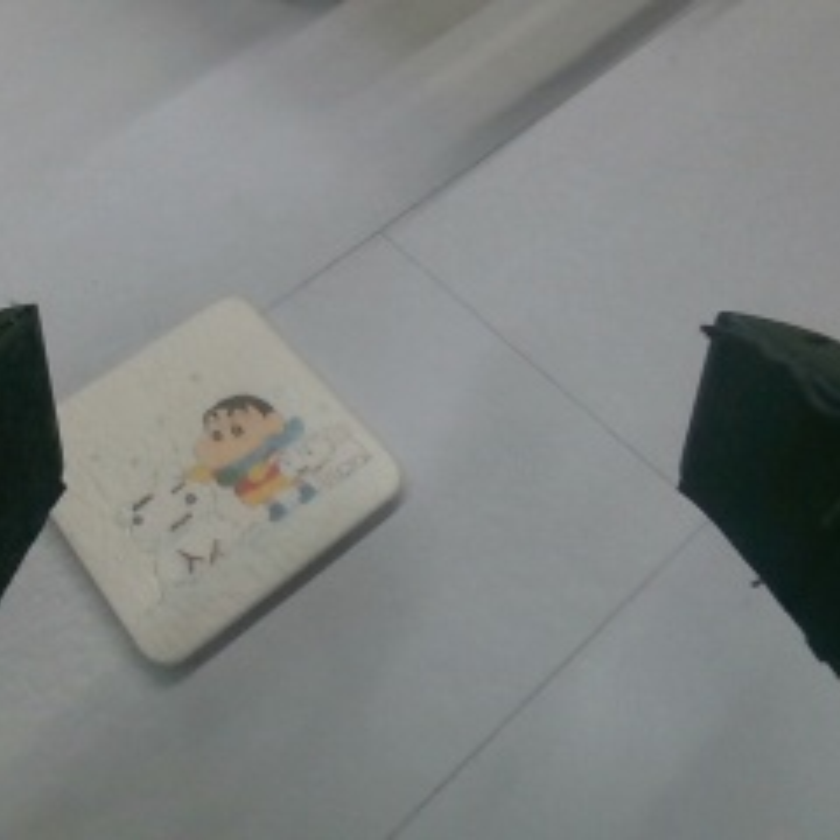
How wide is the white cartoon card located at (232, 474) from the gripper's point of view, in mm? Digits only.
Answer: 57
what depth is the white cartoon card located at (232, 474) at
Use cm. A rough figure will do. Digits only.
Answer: 15
